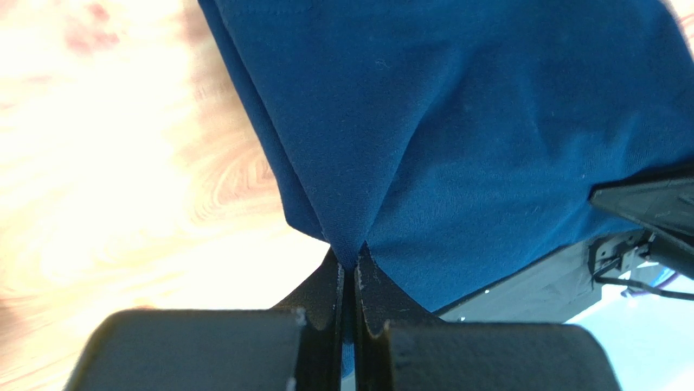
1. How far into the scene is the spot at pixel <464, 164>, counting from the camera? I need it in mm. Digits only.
152
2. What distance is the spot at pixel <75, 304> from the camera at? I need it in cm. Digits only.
21.6
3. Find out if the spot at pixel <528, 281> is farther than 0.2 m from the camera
Yes.
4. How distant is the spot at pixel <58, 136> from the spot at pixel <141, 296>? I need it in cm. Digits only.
10.9
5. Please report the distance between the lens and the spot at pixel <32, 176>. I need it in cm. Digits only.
18.1
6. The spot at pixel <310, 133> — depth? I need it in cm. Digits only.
15.5
